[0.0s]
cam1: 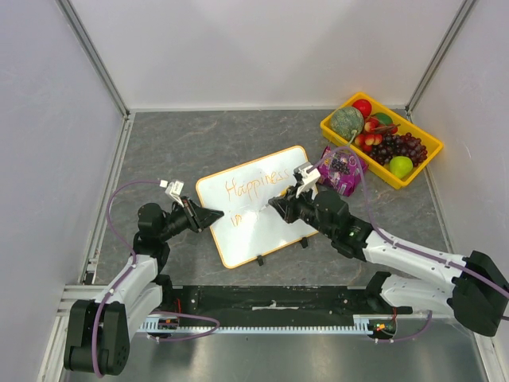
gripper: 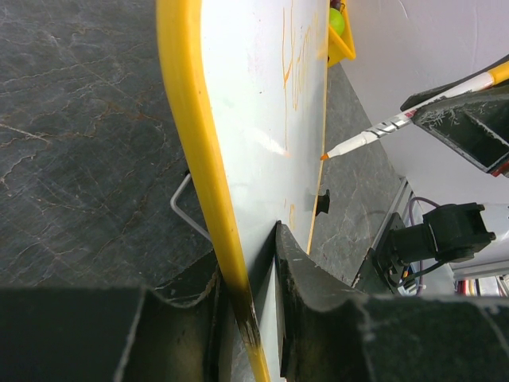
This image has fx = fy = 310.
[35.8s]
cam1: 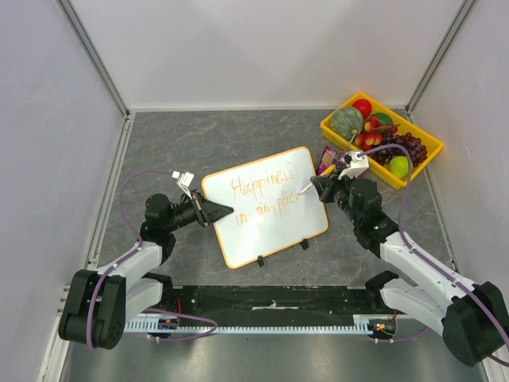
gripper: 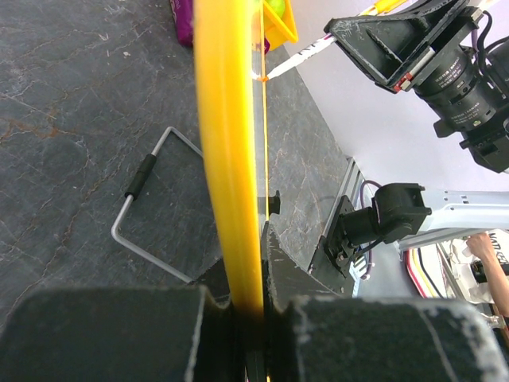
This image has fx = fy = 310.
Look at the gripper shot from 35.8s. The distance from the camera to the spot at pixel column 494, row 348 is 3.1 centimetres.
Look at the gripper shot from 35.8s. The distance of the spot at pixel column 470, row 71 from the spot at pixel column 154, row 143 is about 33.2 centimetres.
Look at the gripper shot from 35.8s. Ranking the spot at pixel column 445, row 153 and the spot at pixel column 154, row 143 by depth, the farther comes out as the spot at pixel column 445, row 153.
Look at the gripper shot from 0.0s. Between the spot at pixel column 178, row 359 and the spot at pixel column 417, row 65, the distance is 80.3 centimetres.
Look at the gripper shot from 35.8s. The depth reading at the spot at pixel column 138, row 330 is 3.1 centimetres.
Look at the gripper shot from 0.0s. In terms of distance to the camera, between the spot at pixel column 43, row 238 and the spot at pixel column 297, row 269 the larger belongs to the spot at pixel column 43, row 238.
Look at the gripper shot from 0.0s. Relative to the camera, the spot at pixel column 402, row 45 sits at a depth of 69.7 centimetres.
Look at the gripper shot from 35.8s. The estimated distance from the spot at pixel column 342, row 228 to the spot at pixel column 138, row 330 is 57.0 centimetres.
